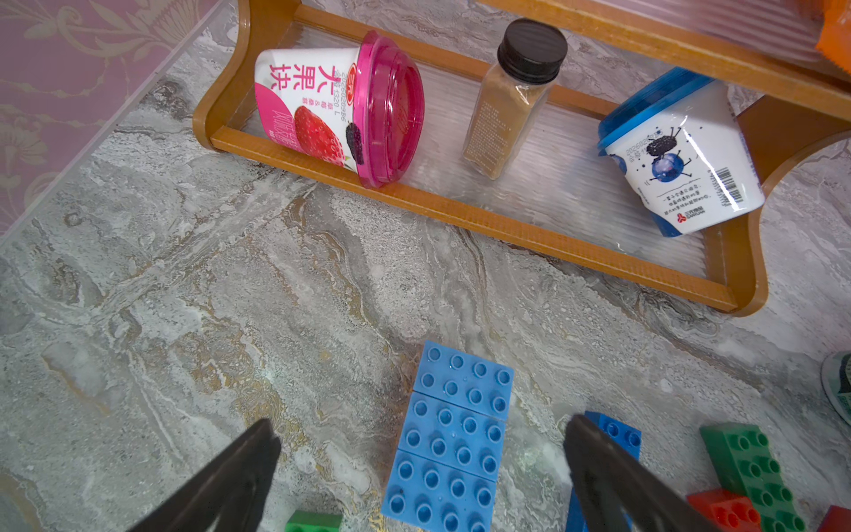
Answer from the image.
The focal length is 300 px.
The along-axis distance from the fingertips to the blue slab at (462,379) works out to 8 cm.
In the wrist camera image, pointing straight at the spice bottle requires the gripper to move up.
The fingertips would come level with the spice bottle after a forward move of 16 cm.
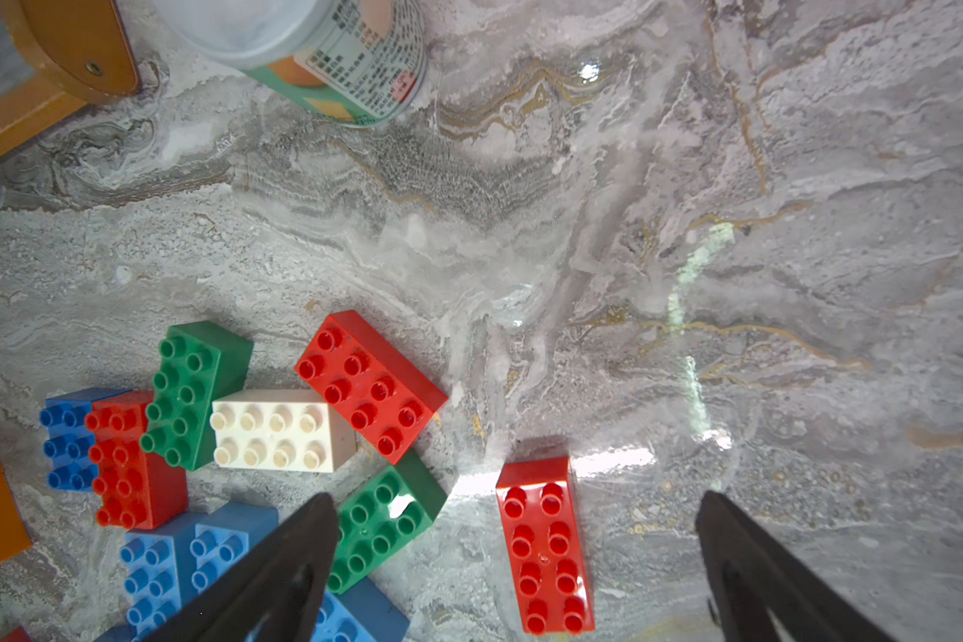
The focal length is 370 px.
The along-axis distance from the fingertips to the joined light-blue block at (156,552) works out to 6 cm.
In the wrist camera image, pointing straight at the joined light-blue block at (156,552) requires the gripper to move down.
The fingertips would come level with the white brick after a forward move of 7 cm.
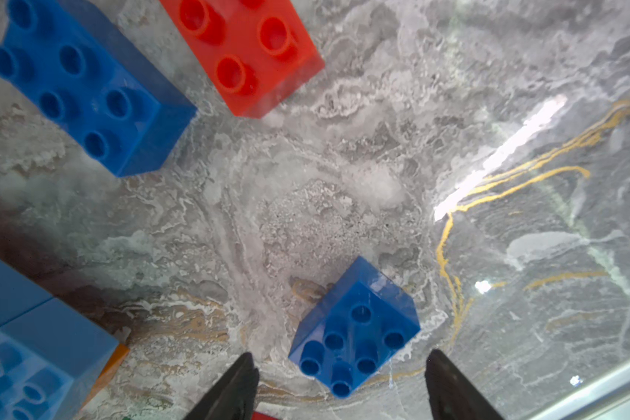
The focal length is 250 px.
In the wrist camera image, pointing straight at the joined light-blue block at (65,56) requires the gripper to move up.
